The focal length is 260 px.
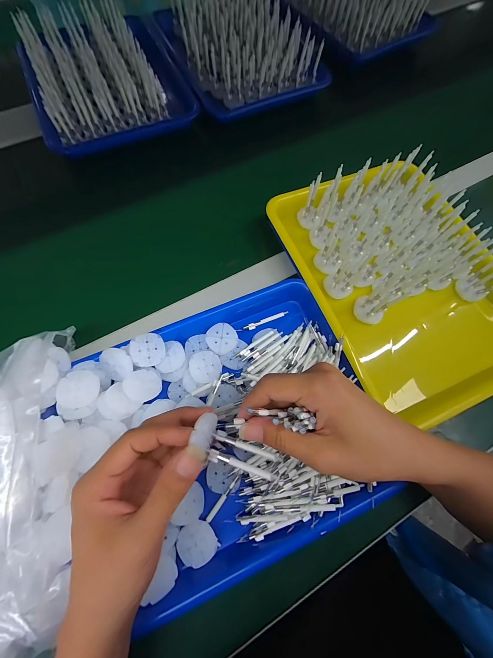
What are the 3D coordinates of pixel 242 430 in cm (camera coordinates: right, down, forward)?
(-0.3, 7.5, 18.8)

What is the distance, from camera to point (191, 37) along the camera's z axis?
1.503ft

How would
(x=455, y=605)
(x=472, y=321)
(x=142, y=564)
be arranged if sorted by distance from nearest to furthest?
(x=142, y=564)
(x=455, y=605)
(x=472, y=321)

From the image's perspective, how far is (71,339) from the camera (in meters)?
0.29

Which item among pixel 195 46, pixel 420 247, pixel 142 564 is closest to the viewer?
pixel 142 564

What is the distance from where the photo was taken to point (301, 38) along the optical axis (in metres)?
0.46

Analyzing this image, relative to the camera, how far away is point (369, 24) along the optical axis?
50.2 cm

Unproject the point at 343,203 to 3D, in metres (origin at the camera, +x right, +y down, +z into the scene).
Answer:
(0.136, -0.177, 0.359)

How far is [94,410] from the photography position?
0.25m

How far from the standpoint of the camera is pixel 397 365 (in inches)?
22.22

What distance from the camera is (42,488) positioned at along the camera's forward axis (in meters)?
0.22

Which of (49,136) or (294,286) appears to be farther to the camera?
(49,136)

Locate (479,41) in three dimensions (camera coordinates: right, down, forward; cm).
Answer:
(63.6, -78.3, 69.8)

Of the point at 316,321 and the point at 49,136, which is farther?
the point at 49,136

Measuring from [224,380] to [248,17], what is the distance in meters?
0.65

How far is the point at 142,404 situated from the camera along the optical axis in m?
0.26

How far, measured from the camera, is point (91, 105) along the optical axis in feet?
1.30

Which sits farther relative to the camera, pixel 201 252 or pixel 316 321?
pixel 201 252

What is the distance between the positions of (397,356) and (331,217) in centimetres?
34.8

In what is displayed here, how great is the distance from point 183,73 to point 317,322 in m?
0.52

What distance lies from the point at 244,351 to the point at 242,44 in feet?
1.84

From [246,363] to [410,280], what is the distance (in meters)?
0.23

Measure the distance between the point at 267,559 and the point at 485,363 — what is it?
40.6 centimetres
